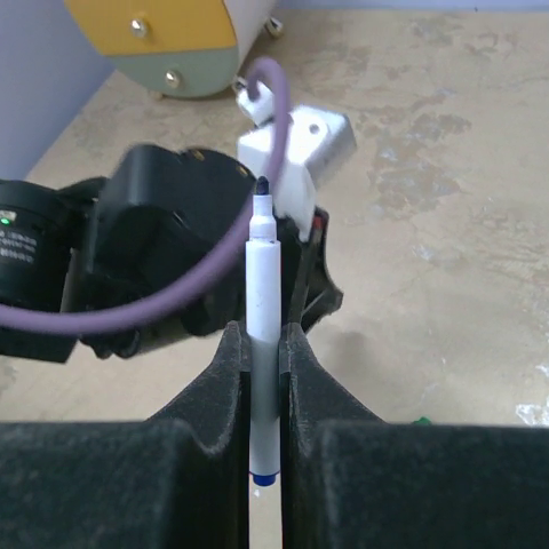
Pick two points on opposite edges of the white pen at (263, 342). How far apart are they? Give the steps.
Physical size ≈ 7.9 cm
Edges: (263, 177), (263, 485)
Size in the image = 485 - 177 = 308 px
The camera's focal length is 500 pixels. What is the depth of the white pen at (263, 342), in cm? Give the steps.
Distance = focal length × physical size / size in the image = 500 × 7.9 / 308 = 12.8 cm
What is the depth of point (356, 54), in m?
0.638
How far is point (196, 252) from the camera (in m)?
0.203
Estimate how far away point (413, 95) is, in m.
0.568
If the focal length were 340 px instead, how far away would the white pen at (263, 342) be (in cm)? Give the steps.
Distance = focal length × physical size / size in the image = 340 × 7.9 / 308 = 8.7 cm
